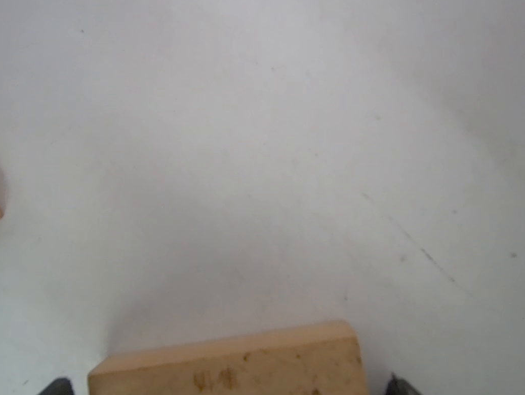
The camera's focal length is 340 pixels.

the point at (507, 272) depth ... 10 centimetres.
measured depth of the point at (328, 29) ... 11 centimetres.
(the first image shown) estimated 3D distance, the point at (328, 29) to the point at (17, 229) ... 12 centimetres.
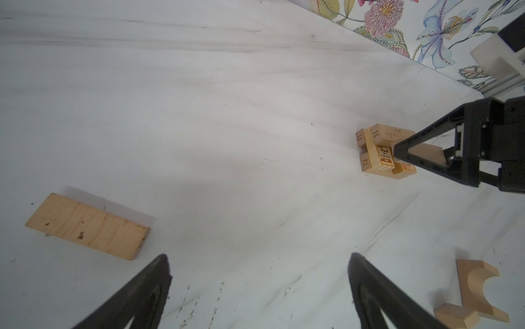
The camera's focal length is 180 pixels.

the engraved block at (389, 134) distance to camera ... 26 centimetres.
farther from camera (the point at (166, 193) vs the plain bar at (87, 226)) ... The point at (166, 193).
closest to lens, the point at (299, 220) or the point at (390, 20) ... The point at (299, 220).
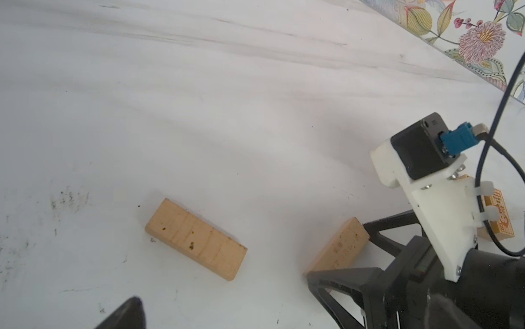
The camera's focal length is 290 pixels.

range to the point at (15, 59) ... 25 centimetres.
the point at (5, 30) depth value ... 25 centimetres.
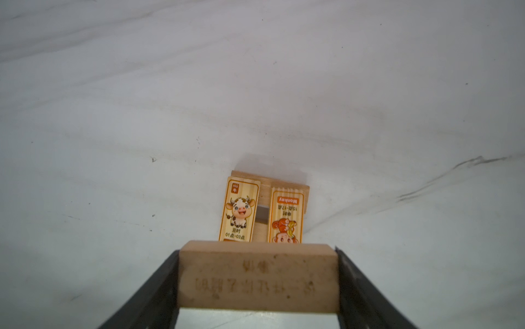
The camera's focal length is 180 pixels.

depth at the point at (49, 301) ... 18 centimetres.
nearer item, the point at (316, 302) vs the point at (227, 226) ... The point at (316, 302).
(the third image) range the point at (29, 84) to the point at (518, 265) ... 37 centimetres.
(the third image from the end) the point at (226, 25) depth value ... 30 centimetres.
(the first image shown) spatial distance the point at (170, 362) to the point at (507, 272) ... 10 centimetres.
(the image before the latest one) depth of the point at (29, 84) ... 24 centimetres.
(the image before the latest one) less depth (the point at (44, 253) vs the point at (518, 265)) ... The point at (518, 265).
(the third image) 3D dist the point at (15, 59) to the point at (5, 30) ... 3 centimetres.
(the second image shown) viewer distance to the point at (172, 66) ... 24 centimetres.
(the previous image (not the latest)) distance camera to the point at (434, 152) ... 17 centimetres.
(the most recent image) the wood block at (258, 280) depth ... 8 centimetres.
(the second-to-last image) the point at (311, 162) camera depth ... 31 centimetres.
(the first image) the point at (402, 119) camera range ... 11 centimetres.
